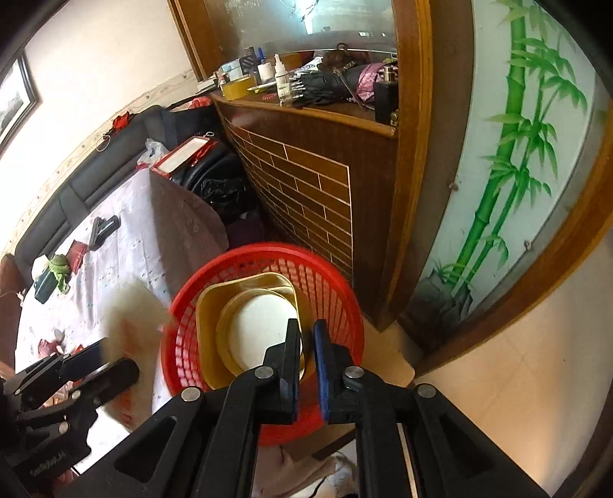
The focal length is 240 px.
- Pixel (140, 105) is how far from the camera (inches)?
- Maybe 41.6 inches.
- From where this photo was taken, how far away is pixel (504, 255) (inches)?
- Close to 13.3 inches.
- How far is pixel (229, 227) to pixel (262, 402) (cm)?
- Somewhere around 102.8 centimetres.
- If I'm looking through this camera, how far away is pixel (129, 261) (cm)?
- Somewhere near 35.9 centimetres.
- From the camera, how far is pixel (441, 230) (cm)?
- Depth: 47.9 centimetres.
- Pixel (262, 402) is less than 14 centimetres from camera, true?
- Yes.
